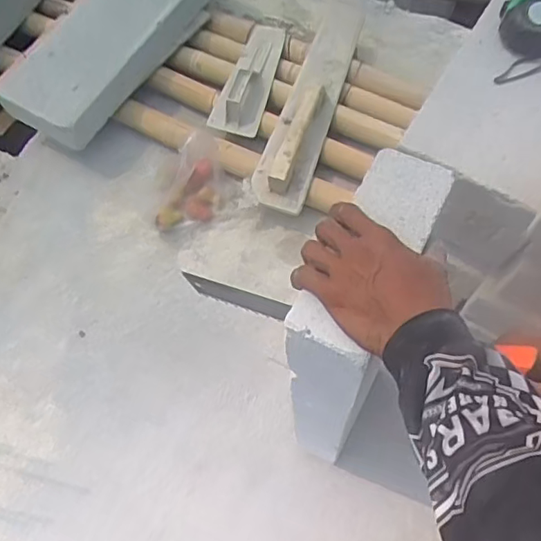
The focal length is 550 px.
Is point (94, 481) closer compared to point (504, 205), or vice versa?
point (504, 205)

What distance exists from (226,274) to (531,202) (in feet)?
2.059

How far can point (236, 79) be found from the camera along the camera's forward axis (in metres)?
1.158

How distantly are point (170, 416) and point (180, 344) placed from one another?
5.45 inches

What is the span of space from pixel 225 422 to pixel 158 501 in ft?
0.574

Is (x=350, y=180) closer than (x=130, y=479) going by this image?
No

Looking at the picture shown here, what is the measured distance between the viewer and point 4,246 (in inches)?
44.93

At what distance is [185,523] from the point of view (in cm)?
91.2

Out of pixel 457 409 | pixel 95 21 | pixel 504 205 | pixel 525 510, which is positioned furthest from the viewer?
pixel 95 21

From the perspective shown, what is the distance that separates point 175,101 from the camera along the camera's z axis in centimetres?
123.0

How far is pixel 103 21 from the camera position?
114.0 cm

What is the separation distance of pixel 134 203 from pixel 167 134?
16.1cm

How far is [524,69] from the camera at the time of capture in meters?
0.709

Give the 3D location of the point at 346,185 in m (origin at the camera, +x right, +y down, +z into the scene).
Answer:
(0.163, -0.182, 1.168)

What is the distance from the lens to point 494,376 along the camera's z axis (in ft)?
1.120

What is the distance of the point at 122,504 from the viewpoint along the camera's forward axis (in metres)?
0.922

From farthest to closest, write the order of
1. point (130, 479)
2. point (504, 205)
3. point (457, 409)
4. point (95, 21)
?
point (95, 21) → point (130, 479) → point (504, 205) → point (457, 409)

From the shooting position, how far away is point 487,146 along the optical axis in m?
0.666

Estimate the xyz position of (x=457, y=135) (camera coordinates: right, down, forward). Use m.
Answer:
(0.228, -0.164, 0.667)

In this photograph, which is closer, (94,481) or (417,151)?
(417,151)

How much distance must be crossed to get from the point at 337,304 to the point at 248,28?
106.2cm

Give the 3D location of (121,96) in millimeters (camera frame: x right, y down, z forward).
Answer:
(-306, -357, 1124)

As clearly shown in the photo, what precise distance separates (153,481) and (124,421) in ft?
0.382
